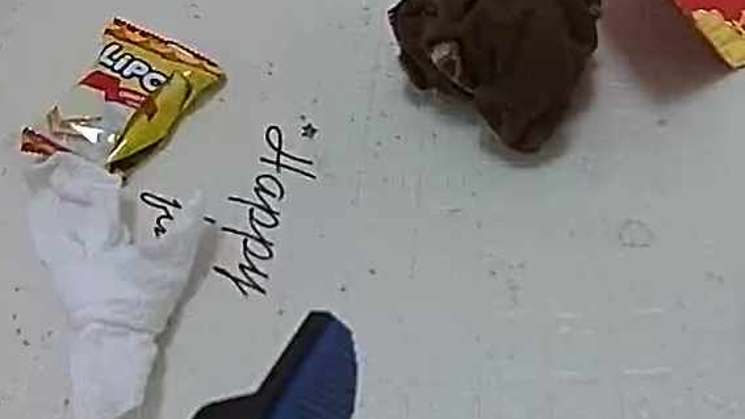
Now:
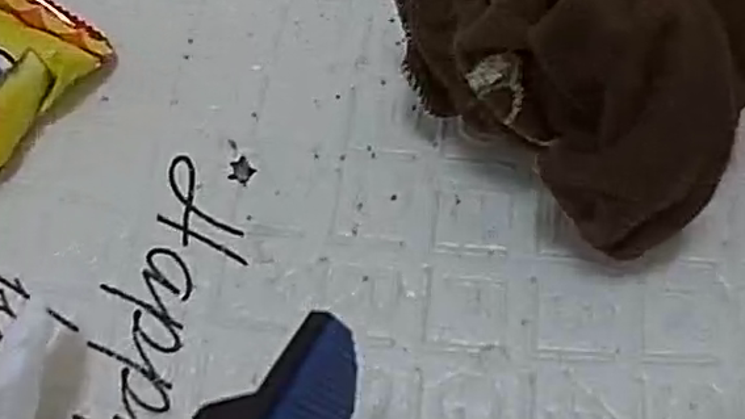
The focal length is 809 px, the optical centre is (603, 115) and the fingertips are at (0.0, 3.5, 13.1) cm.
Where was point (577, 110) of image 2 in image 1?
[485, 62]
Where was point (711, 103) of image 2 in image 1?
[556, 55]
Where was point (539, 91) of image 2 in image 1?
[467, 58]
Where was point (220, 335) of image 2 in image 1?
[302, 216]
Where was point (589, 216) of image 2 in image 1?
[500, 123]
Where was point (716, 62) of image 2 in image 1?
[558, 34]
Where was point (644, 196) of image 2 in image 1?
[526, 108]
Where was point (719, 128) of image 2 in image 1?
[562, 68]
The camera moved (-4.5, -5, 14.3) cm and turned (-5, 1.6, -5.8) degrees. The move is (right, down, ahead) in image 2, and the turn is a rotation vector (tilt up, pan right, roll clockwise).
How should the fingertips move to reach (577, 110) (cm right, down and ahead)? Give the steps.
Match in image 1: (485, 62)
Lens distortion: small
With the camera's turn undone = (485, 62) rotated by (5, -1.6, 5.8) degrees = (470, -23)
Disparity in y = -23 - 110 = -133 px
Pixels from centre = -23 - 115 = -138 px
Depth = (focal length × move down - pixels from centre × move ahead) / disparity = (809 × (-5) - (-138) × 14.3) / (-133) = (-4045 - (-1973.4)) / (-133) = -2071.6 / (-133) = 15.6 cm
Right of the camera = (x - centre x) × depth / focal length = (577 - 603) × 15.6 / 809 = -0.5 cm
Down from the camera = (y - centre y) × depth / focal length = (110 - 115) × 15.6 / 809 = -0.1 cm
Offset = (right, down, depth) - fingertips = (-0.5, -0.1, 15.6) - (0.0, 3.5, 13.1) = (-0.5, -3.6, 2.5) cm
Between the fingers? no
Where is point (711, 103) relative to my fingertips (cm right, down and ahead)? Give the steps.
Match in image 1: (556, 55)
Lens distortion: small
With the camera's turn undone = (556, 55) rotated by (5, -1.6, 5.8) degrees = (543, -22)
Disparity in x = 543 - 711 = -168 px
Pixels from centre = 543 - 603 = -60 px
Depth = (focal length × move right - pixels from centre × move ahead) / disparity = (809 × (-4.5) - (-60) × 14.3) / (-168) = (-3640.5 - (-858)) / (-168) = -2782.5 / (-168) = 16.6 cm
Right of the camera = (x - centre x) × depth / focal length = (711 - 603) × 16.6 / 809 = 2.2 cm
Down from the camera = (y - centre y) × depth / focal length = (103 - 115) × 16.6 / 809 = -0.2 cm
Offset = (right, down, depth) - fingertips = (2.2, -0.2, 16.6) - (0.0, 3.5, 13.1) = (2.2, -3.7, 3.5) cm
Between the fingers? no
